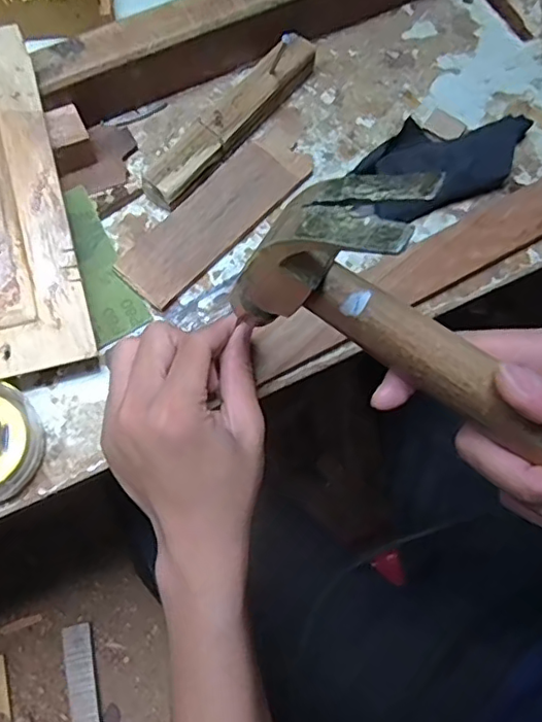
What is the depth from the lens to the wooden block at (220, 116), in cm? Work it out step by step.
Edges: (149, 198), (308, 40)
True span across the view ≈ 15.7 cm
Span in the image = √((308 − 149)² + (198 − 40)²) = 224 px
Focal length ≈ 590 px
Distance = focal length × true span / span in the image = 590 × 15.7 / 224 = 41.4 cm
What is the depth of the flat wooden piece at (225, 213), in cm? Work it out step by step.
Edges: (135, 289), (291, 148)
True span across the view ≈ 14.2 cm
Span in the image = √((291 − 135)² + (289 − 148)²) = 210 px
Distance = focal length × true span / span in the image = 590 × 14.2 / 210 = 39.9 cm
